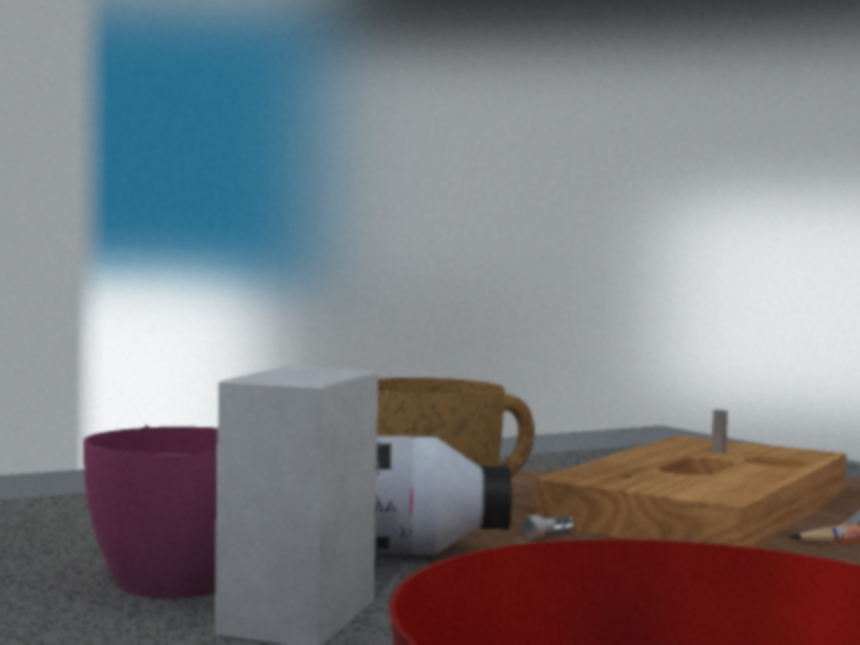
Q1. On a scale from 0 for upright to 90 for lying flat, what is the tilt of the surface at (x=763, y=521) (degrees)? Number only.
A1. 0

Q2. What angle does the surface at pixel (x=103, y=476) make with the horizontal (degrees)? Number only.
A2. 87

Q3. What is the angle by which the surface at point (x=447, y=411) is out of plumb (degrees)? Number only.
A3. 1

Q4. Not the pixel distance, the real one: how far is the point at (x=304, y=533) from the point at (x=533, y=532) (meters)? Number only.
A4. 0.20

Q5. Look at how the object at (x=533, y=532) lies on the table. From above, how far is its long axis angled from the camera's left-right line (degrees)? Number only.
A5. 34

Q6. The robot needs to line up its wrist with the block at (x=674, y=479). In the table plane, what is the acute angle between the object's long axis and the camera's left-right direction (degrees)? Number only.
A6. 58

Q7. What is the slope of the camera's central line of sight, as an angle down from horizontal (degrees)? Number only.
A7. 3

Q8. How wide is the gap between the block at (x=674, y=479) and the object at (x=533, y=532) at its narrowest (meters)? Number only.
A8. 0.01

